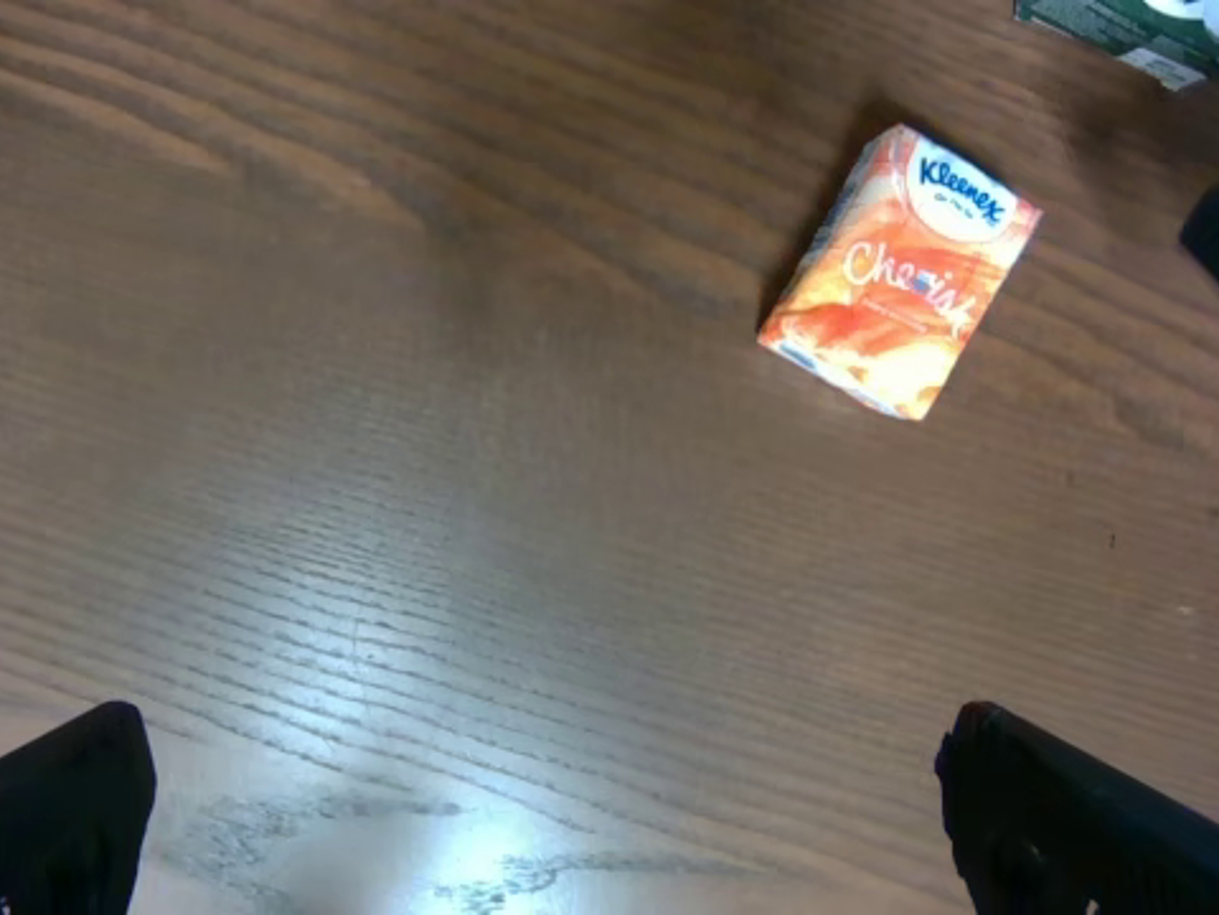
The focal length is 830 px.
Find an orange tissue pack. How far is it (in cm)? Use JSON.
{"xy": [925, 232], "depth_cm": 24.0}
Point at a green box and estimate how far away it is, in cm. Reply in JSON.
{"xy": [1179, 39], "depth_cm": 24.9}
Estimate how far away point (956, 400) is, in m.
0.279
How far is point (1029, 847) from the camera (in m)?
0.075
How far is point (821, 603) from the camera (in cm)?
28.2
